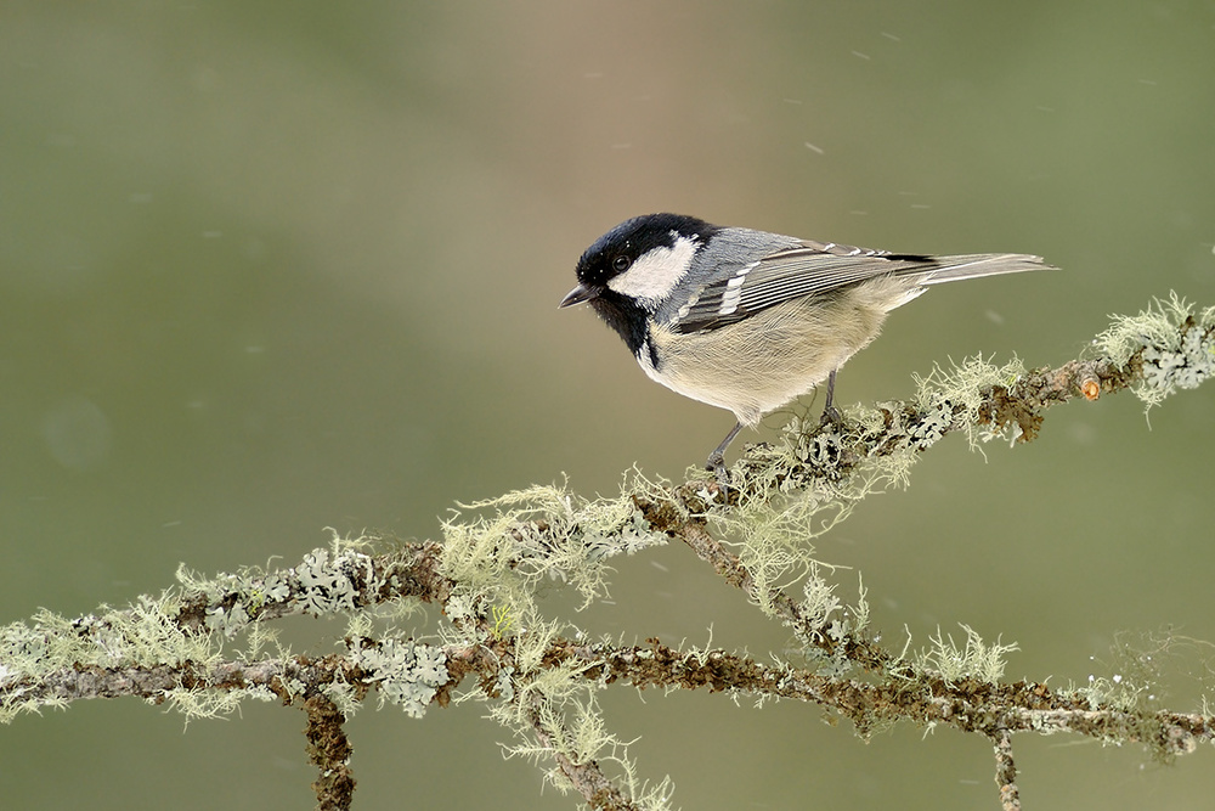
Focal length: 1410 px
**Question:** How far is the coal tit from me, looking through this camera (metres)?
**Answer:** 0.304 m

**Question:** What is the true length of the coal tit, not its size in pixels (metres)?
**Answer:** 0.106 m

